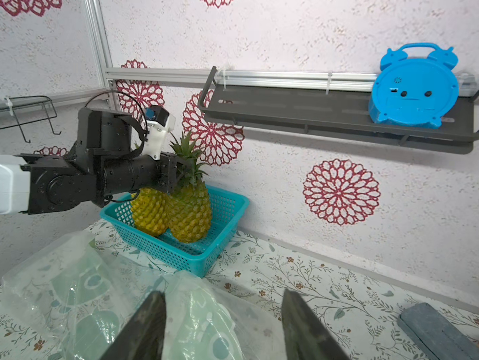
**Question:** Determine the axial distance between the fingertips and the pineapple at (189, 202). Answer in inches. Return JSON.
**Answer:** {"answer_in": 15.4}

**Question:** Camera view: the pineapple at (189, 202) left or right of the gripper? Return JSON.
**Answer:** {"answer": "left"}

